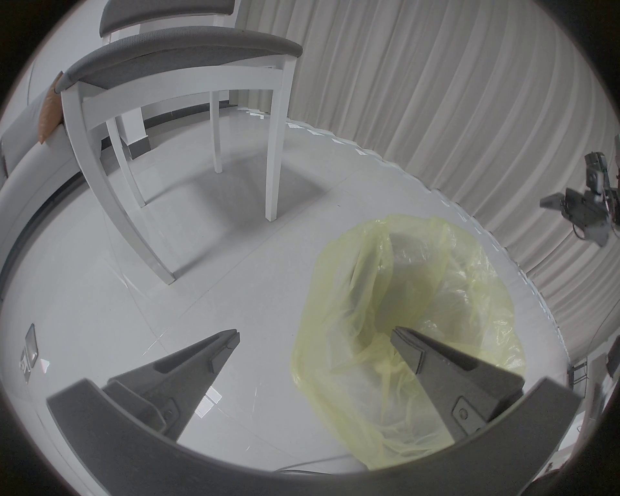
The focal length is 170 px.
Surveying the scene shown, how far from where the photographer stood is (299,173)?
2.401 feet

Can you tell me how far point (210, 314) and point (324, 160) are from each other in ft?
2.96

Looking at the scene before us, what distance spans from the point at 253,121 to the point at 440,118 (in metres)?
1.45

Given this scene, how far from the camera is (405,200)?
0.82 m

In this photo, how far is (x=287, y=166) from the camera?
2.467 feet

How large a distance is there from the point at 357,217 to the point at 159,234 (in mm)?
676

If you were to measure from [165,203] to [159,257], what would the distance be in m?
0.24

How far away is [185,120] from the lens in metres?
1.07

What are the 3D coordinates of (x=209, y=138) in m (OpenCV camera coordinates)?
(-0.649, -0.712, 0.849)

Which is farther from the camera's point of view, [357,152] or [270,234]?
[357,152]

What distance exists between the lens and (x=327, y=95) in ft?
3.34

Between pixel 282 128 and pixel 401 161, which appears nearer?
pixel 282 128

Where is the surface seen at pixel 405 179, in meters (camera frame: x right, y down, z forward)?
(0.670, -0.486, 1.024)

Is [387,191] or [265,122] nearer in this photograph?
[387,191]

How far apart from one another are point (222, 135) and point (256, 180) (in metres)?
0.65

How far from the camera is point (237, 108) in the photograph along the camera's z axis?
1.50 meters

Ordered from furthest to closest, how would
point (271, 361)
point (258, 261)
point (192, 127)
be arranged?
point (192, 127), point (258, 261), point (271, 361)

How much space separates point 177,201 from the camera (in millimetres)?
482

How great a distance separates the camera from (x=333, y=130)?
1203mm

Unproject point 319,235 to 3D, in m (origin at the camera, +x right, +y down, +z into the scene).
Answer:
(0.028, -0.042, 0.520)

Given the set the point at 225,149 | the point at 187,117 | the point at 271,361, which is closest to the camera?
the point at 271,361

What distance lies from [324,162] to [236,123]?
2.974ft

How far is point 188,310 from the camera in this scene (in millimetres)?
306
